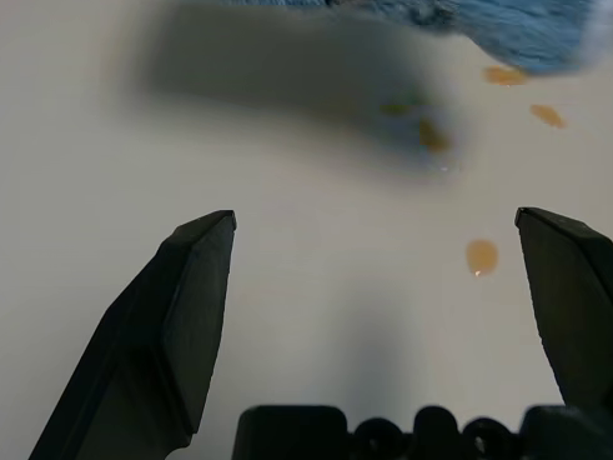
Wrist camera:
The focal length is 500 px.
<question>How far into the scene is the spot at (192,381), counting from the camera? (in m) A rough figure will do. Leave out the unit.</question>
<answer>0.09</answer>
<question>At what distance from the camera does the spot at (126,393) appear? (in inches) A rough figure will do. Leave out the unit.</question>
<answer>3</answer>
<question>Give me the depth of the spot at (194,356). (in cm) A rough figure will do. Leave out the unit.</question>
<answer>10</answer>
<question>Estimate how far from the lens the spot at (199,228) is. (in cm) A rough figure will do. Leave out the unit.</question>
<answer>11</answer>
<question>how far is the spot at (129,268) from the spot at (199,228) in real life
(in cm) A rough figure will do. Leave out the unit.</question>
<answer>11</answer>
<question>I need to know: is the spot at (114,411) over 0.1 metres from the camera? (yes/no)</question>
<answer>no</answer>
